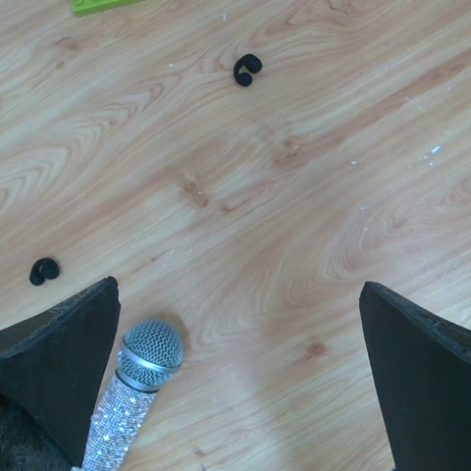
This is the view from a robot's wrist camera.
**How far should the end effector advance along its axis to be level with the glittery silver microphone at x=150, y=357?**
Approximately 4.9 cm.

**Which side would I find the glittery silver microphone at x=150, y=357 on relative to my fingers, left or right?**
Left.

